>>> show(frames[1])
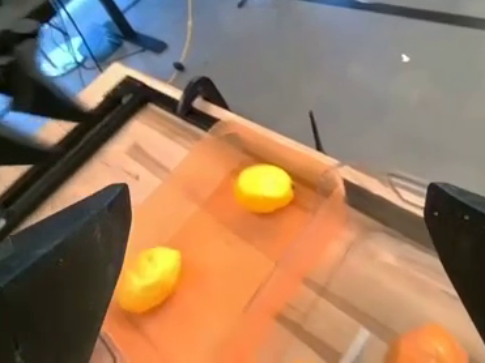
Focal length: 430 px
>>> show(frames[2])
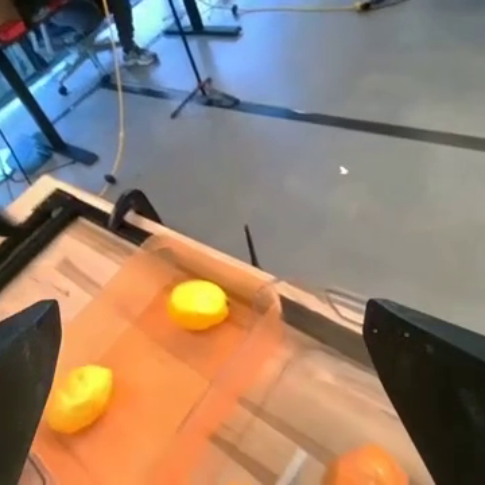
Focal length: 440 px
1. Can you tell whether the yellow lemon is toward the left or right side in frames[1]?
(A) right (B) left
B
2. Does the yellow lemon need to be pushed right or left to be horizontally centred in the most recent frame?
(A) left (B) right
B
